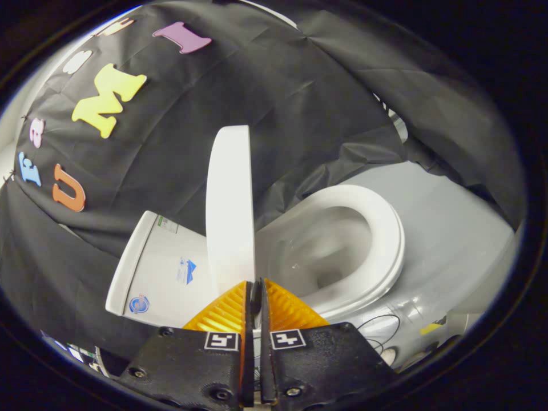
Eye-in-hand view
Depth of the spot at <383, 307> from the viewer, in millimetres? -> 447
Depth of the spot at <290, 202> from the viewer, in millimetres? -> 1255
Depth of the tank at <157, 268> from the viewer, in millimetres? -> 360
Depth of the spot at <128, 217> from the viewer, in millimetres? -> 866
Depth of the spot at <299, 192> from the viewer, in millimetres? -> 1210
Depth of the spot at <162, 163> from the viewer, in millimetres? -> 797
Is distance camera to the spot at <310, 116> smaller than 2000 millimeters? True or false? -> true
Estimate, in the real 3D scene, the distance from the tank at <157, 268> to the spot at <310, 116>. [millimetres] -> 982
